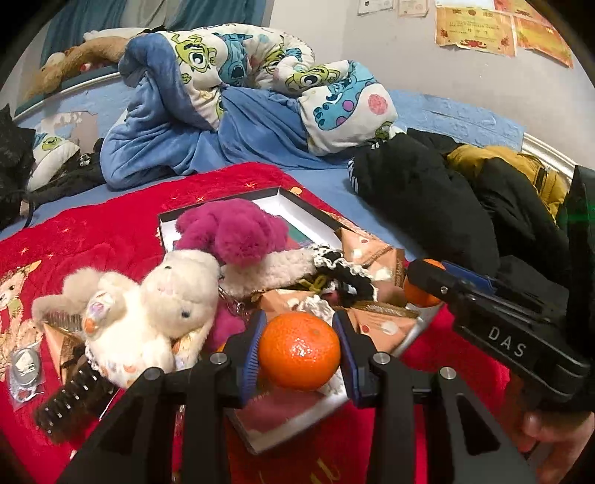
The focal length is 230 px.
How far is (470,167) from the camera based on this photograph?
29.9cm

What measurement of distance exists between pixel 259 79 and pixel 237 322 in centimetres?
105.0

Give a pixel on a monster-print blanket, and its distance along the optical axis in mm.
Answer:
[242,93], 626 mm

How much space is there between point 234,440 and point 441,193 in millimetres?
355

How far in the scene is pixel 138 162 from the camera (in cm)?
49.2

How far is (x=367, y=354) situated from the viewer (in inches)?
3.20

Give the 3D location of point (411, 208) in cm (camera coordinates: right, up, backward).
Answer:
(17.7, 7.3, -31.9)

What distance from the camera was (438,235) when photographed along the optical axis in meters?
0.27

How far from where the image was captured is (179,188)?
458 mm

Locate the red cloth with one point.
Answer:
(93, 231)

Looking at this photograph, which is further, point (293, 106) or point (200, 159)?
point (293, 106)

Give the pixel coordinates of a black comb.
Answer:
(74, 398)

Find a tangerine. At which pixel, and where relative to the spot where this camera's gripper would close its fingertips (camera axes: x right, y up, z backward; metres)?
(299, 352), offset (0.001, -0.004, 0.046)

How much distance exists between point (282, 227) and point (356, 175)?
318mm

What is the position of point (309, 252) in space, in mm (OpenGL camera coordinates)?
(11, 3, -209)

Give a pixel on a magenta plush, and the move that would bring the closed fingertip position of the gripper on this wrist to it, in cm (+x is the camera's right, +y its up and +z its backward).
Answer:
(231,238), offset (-4.3, 4.6, -1.2)

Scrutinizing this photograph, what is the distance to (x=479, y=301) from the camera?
0.08 meters

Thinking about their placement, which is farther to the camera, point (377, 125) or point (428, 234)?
point (377, 125)

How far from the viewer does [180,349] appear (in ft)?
0.40

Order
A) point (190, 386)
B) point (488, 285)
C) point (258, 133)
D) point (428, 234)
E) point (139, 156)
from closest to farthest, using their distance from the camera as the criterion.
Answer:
point (190, 386) → point (488, 285) → point (428, 234) → point (139, 156) → point (258, 133)

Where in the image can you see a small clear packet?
(24, 368)

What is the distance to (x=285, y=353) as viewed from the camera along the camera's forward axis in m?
0.09

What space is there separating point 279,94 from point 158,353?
0.96 meters
